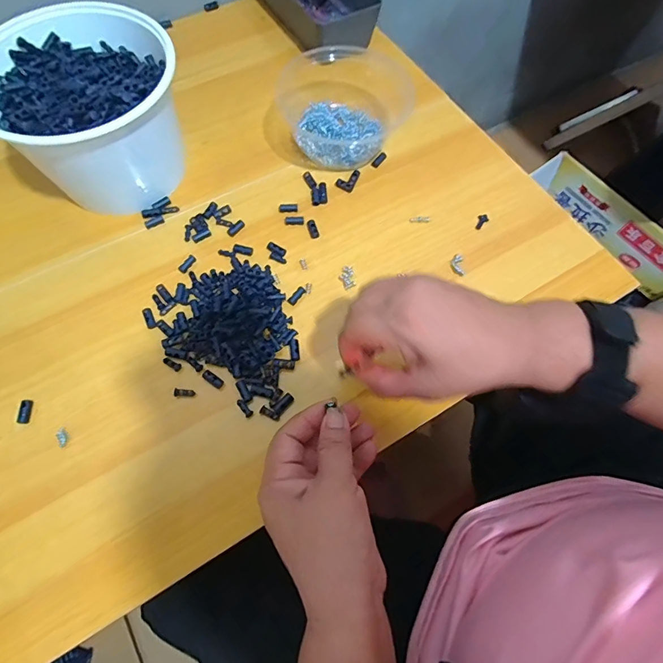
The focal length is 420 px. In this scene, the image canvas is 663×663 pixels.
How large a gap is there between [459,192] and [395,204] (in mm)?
72

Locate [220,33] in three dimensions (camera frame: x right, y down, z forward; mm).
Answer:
(-144, -388, 551)

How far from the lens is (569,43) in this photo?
1184 mm

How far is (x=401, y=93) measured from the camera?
458 mm

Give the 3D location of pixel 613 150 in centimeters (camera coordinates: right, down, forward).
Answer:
(76.6, -49.1, 115.3)

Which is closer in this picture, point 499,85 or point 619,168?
point 619,168

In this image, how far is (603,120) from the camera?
101.3 centimetres

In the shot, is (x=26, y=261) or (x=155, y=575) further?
(x=26, y=261)

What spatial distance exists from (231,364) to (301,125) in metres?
0.276

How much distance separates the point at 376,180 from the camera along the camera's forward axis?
45.2 cm

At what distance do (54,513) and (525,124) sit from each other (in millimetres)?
1679

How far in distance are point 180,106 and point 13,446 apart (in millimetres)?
411

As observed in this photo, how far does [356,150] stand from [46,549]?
16.95 inches

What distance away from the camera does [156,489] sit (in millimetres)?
321

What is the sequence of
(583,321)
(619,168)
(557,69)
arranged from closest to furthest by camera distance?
(583,321) → (619,168) → (557,69)

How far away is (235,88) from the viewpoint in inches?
20.83

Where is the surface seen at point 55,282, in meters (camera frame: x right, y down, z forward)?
(-0.257, -0.046, 0.395)

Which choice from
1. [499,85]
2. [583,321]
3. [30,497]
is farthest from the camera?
[499,85]

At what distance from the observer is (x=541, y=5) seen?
114.6cm

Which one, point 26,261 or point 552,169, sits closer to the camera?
point 26,261

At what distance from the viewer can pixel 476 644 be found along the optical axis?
0.260 m

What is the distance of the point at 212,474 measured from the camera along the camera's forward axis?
328mm

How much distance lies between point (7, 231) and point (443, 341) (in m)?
0.435
